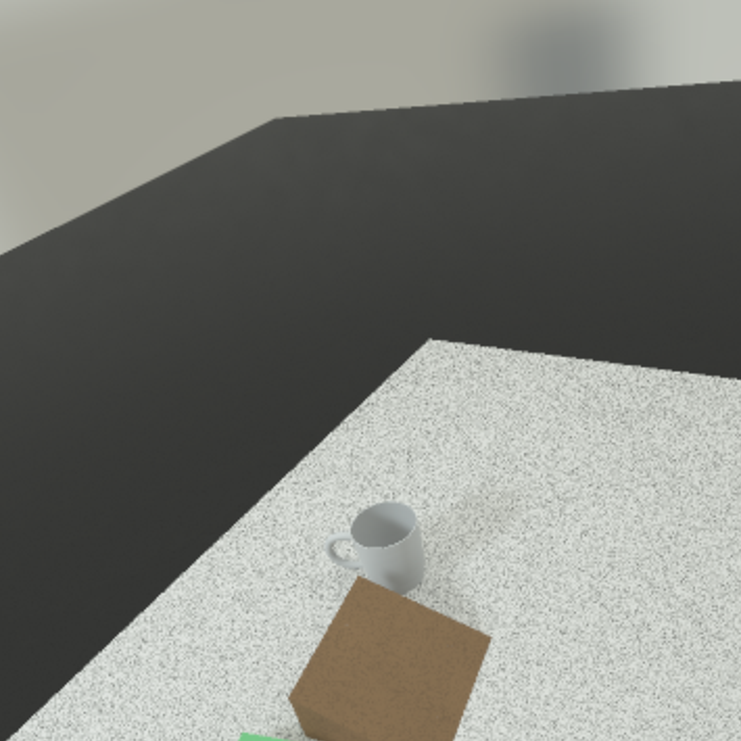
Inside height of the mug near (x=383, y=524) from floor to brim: 7.4 cm
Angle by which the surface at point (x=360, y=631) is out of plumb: 67 degrees
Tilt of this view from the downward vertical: 61 degrees
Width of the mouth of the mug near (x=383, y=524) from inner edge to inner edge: 7.2 cm
